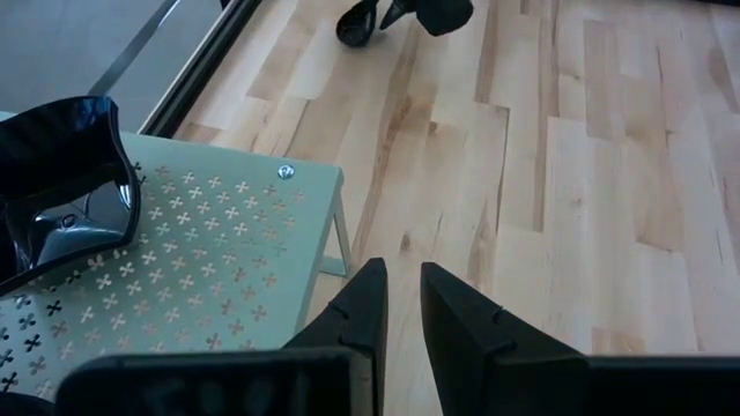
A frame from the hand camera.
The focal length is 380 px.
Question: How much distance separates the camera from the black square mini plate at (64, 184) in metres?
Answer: 0.196 m.

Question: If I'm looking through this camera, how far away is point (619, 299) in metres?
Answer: 0.329 m.

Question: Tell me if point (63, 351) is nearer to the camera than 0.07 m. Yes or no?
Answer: No.

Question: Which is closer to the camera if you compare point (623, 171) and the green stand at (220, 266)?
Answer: The green stand at (220, 266).

